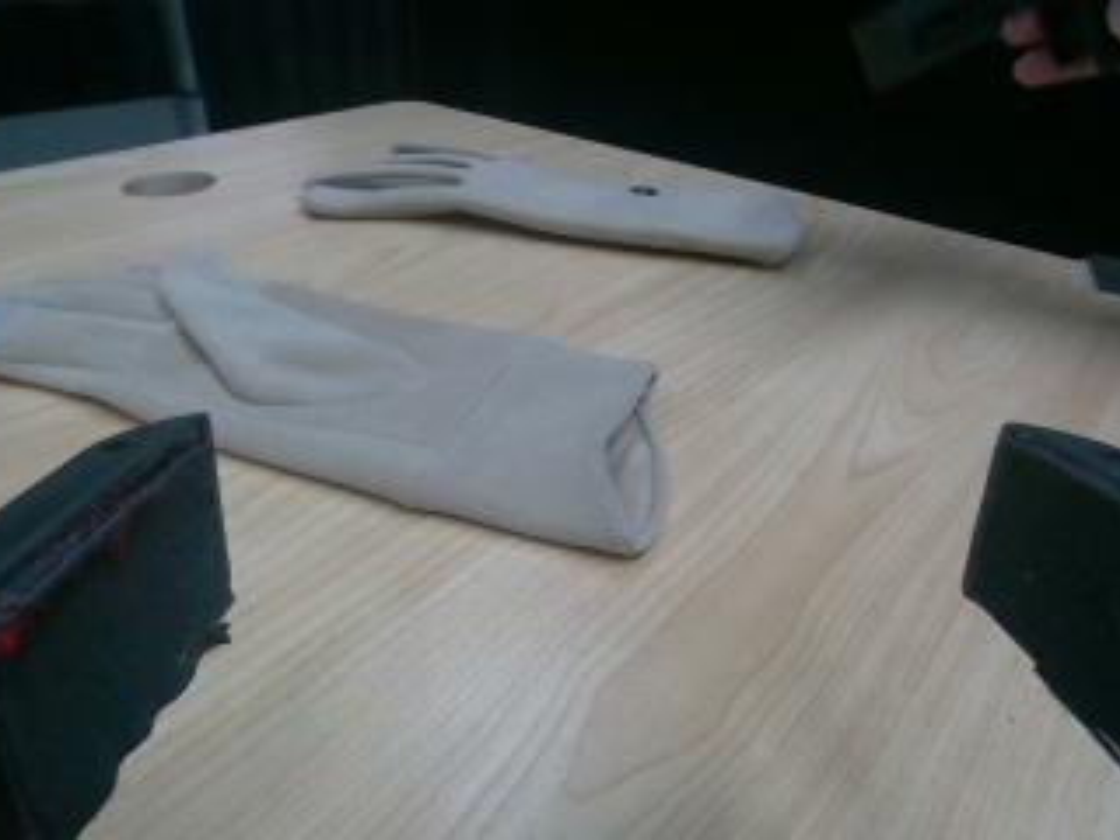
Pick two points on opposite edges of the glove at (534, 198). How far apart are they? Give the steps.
Real span ≈ 24.5 cm
Edge pixels: (318, 175), (802, 227)
Span in the image = sqrt((802 - 318)^2 + (227 - 175)^2) = 487 px
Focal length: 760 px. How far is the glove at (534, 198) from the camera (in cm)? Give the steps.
Distance from the camera = focal length * real span / span in the image = 760 * 24.5 / 487 = 38.2 cm
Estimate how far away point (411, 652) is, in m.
0.161
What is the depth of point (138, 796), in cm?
13.3
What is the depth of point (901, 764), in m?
0.143
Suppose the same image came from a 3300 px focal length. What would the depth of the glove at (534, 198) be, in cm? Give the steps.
Distance from the camera = focal length * real span / span in the image = 3300 * 24.5 / 487 = 166.0 cm
